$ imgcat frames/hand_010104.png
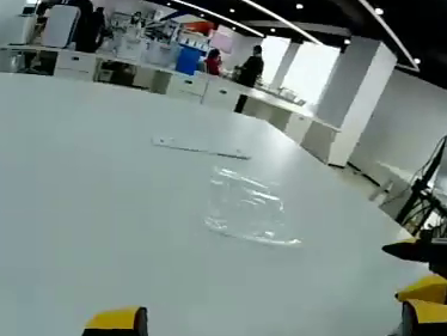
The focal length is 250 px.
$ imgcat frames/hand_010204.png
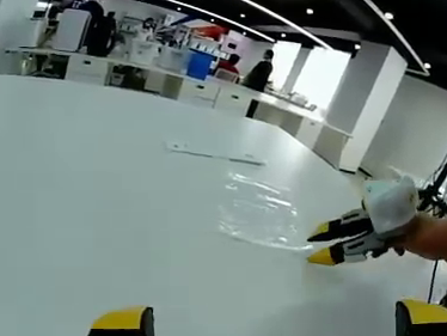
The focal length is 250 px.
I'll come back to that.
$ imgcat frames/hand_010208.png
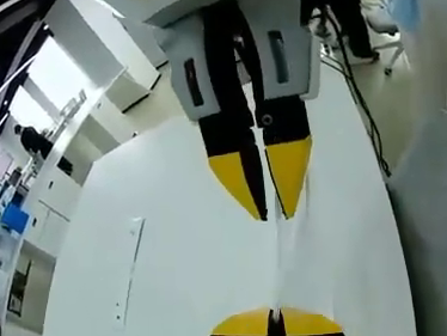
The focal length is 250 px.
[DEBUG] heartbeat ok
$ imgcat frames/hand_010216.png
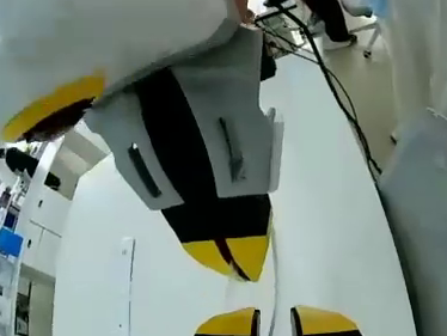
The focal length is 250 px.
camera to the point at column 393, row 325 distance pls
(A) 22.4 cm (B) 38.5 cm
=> (A) 22.4 cm
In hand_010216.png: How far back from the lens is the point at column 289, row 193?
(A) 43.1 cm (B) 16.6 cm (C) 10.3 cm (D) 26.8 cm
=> (A) 43.1 cm
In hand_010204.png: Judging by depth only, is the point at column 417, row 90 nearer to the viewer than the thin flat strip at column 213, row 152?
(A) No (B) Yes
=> (A) No
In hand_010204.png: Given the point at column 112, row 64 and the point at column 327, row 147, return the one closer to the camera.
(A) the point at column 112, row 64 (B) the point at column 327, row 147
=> (A) the point at column 112, row 64
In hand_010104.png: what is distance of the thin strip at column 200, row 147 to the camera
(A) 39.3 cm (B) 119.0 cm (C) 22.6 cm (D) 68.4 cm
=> (D) 68.4 cm
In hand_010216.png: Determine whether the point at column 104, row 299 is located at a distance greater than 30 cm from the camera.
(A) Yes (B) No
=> (A) Yes
